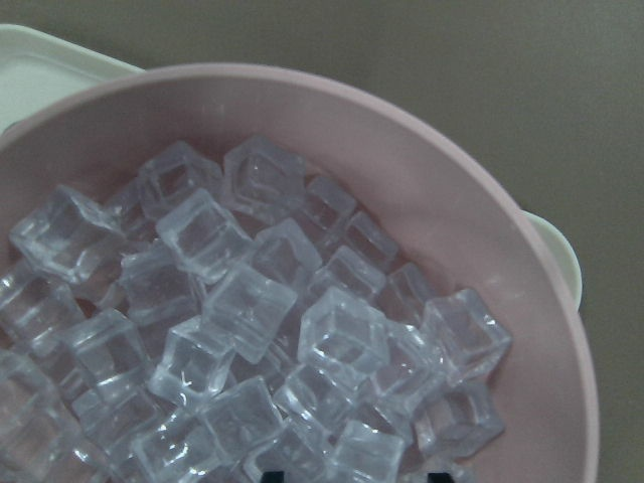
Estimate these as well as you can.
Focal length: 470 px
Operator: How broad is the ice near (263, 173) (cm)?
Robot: Looks like 3.0 cm.
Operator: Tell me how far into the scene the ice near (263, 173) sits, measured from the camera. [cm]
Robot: It's about 16.4 cm away.
